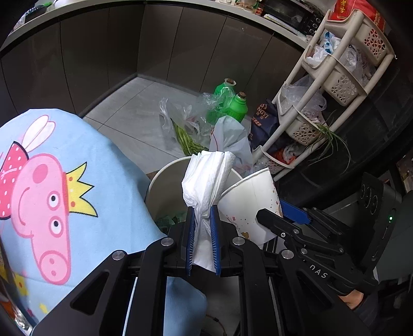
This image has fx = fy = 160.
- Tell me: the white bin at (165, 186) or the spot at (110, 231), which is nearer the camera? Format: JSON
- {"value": "spot at (110, 231)"}
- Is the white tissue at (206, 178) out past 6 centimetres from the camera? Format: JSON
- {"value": true}
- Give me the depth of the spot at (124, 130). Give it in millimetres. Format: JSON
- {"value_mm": 859}
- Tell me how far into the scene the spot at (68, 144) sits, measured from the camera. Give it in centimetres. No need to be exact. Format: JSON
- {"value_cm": 14}
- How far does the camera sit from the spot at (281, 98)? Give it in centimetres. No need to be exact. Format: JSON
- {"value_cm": 69}
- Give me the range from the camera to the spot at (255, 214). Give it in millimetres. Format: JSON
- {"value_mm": 170}
